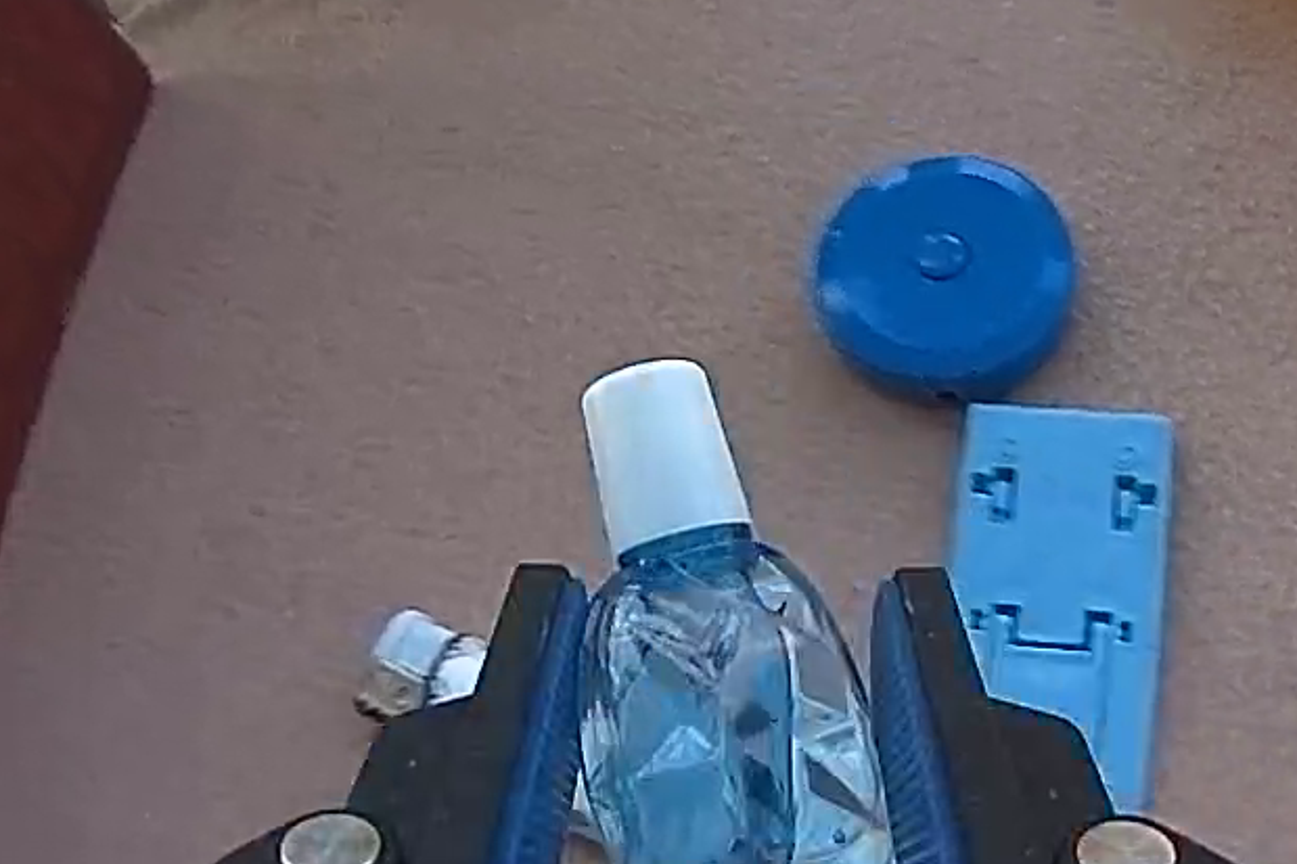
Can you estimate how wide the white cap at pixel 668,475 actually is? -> 13 mm
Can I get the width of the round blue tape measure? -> 50 mm
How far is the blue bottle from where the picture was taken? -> 114 mm
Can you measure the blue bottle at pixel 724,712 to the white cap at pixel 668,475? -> 24 mm
